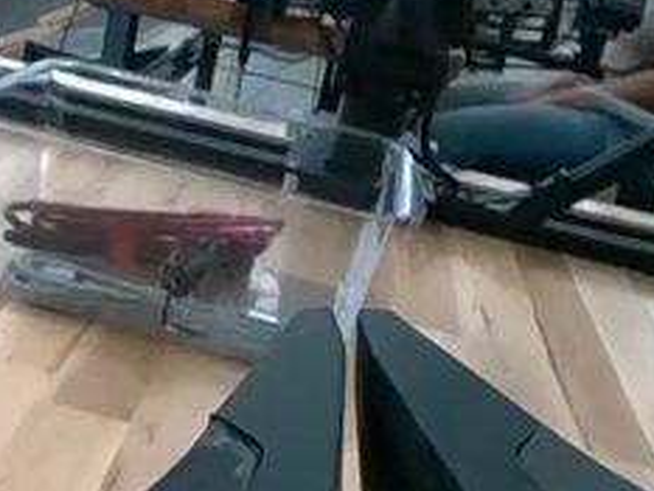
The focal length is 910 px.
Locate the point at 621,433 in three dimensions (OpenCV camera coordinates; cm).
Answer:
(16.3, 10.4, 52.0)

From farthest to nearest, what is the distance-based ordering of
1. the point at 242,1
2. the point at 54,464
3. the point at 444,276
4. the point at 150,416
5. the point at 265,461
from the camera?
1. the point at 242,1
2. the point at 444,276
3. the point at 150,416
4. the point at 54,464
5. the point at 265,461

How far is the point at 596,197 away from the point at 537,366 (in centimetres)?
32.0

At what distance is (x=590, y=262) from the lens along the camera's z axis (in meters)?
0.772

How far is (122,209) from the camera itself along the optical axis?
471 mm

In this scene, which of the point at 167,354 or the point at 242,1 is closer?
the point at 167,354

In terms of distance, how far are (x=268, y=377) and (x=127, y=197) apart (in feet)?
1.302

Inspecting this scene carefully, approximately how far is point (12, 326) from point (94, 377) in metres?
0.059

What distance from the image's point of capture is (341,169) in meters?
0.617

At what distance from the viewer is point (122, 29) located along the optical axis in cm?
181.2

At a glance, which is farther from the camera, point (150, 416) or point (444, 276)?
point (444, 276)

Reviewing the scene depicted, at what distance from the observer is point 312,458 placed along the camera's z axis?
0.230 ft

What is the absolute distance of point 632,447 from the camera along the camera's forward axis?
1.670ft

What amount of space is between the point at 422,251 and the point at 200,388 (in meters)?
0.289

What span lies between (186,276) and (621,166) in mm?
414

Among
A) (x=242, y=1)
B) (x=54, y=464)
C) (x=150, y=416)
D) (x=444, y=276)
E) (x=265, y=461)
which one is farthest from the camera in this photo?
(x=242, y=1)

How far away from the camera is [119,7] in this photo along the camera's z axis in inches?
68.55

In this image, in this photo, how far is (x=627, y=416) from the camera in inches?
21.19

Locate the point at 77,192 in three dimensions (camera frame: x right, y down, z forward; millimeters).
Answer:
(-131, -28, 469)

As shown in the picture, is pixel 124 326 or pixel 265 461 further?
pixel 124 326

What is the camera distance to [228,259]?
47.6 centimetres

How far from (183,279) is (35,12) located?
4594 millimetres

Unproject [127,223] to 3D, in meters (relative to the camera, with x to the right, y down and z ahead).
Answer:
(-0.105, -0.012, 0.473)
